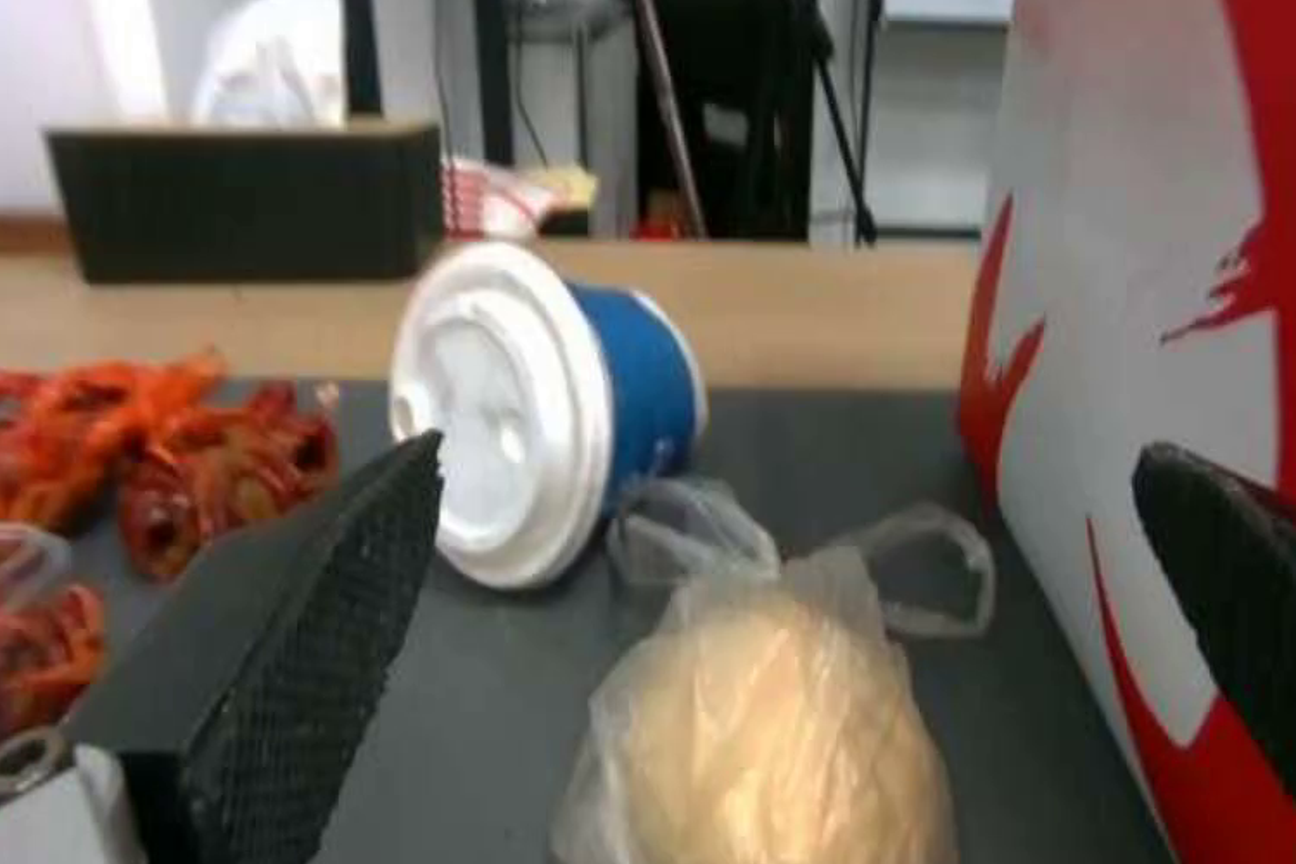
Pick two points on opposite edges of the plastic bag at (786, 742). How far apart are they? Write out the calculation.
True size ≈ 8.2 cm
Edges: (591, 721), (940, 759)
Apparent size = sqrt((940 - 591)^2 + (759 - 721)^2) = 351 px
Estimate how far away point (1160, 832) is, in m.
0.217
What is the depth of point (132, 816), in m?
0.068
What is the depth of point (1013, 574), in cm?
30.8
